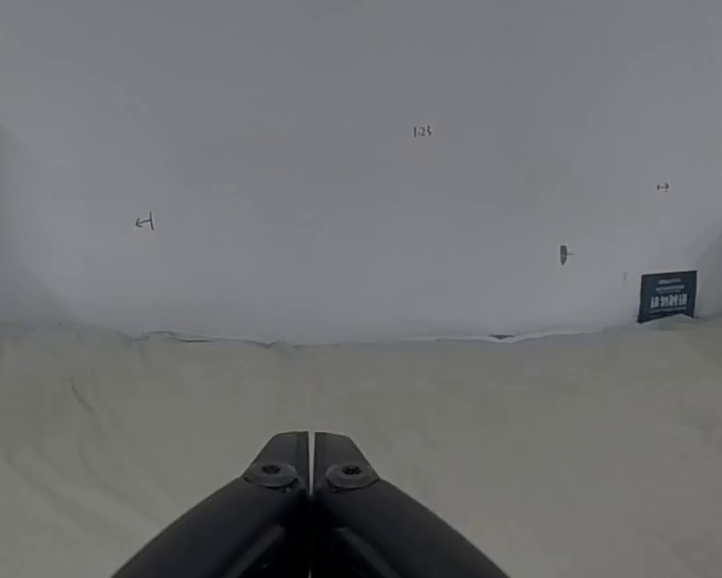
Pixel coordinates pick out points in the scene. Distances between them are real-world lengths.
- What is the Euclidean distance between the spot at pixel x=555, y=17 and the spot at pixel x=358, y=355?
- The real-world distance between the spot at pixel x=555, y=17 and the spot at pixel x=358, y=355 is approximately 87.0 cm.
- need distance the spot at pixel x=283, y=312 to the spot at pixel x=300, y=272
- distance from the spot at pixel x=283, y=312 to the spot at pixel x=300, y=272 is roughly 10.1 cm
- For the spot at pixel x=483, y=508 and the spot at pixel x=358, y=355, whose distance to the camera is larger?
- Comparing the spot at pixel x=358, y=355 and the spot at pixel x=483, y=508, the more distant object is the spot at pixel x=358, y=355.
- Where along the depth axis is the spot at pixel x=60, y=102, counting from the camera?
- In this image, the depth of the spot at pixel x=60, y=102 is roughly 106.3 cm.
- Would the spot at pixel x=283, y=312 be more than 60 cm from the camera in this shot?
- yes
